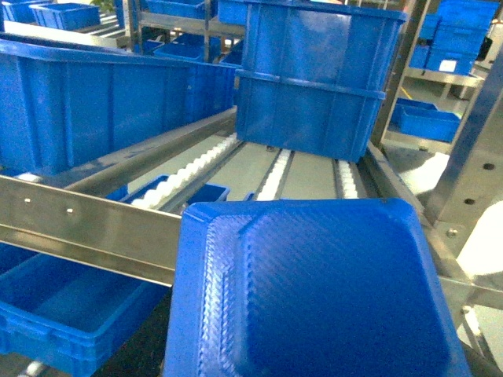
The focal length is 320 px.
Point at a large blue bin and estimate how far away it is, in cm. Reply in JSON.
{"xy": [308, 100], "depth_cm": 74.6}
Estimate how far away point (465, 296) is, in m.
0.318
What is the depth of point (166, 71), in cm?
67.4
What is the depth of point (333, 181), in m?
0.702
